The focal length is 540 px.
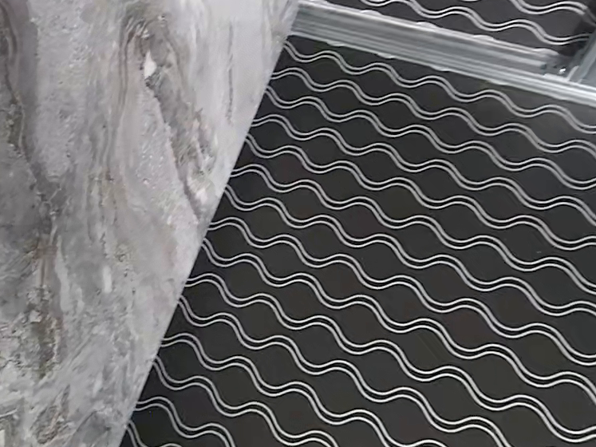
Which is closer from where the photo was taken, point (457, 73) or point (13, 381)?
point (13, 381)

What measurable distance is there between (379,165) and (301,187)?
109 mm

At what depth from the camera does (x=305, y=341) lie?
2.221ft

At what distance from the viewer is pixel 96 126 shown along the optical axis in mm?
380

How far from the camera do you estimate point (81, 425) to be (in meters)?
0.51

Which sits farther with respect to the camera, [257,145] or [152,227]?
[257,145]

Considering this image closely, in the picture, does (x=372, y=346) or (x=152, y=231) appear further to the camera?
(x=372, y=346)

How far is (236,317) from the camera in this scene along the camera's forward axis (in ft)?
2.28

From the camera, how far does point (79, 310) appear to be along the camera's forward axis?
435mm

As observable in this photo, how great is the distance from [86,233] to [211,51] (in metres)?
0.23

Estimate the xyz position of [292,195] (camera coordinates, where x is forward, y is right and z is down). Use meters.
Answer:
(0.751, -0.013, -0.038)

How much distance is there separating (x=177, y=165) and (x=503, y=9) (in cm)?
47.6

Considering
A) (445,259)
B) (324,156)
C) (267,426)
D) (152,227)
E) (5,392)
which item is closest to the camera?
(5,392)

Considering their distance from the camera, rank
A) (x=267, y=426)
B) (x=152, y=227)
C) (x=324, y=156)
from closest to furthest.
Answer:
(x=152, y=227) → (x=267, y=426) → (x=324, y=156)

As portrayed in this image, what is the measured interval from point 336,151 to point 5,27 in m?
0.54

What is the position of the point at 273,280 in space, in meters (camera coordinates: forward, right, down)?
(0.706, -0.037, 0.069)

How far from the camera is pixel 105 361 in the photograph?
1.695 ft

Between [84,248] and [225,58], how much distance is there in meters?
0.27

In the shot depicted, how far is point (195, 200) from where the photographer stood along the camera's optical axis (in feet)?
2.08

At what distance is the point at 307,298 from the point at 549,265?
11.45 inches

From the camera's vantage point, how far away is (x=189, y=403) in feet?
2.17

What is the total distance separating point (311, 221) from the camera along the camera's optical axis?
28.87 inches

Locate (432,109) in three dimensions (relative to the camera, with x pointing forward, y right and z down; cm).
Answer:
(78.5, 18.2, -15.0)
